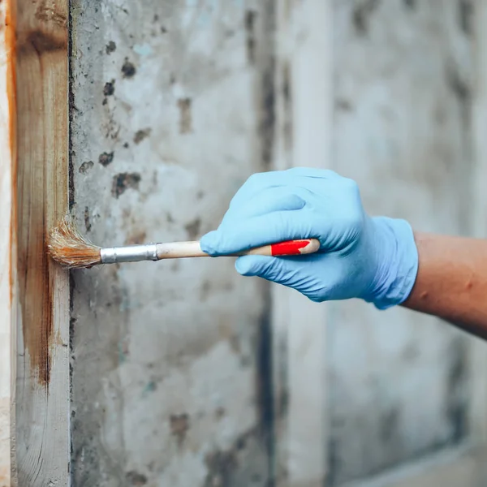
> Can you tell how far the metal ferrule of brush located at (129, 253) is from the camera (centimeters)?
Along the camera's viewing axis, the metal ferrule of brush located at (129, 253) is 60 cm out.
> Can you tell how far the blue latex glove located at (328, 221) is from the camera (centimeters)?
Along the camera's viewing axis, the blue latex glove located at (328, 221) is 63 cm out.
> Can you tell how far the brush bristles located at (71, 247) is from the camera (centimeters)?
Along the camera's viewing axis, the brush bristles located at (71, 247) is 60 cm out.
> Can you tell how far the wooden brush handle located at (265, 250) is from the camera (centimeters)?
Along the camera's viewing axis, the wooden brush handle located at (265, 250) is 62 cm out.
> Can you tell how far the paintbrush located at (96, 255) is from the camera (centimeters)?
Along the camera's viewing axis, the paintbrush located at (96, 255) is 60 cm out.
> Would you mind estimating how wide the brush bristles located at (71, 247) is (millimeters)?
The estimated width of the brush bristles located at (71, 247) is 26 mm.
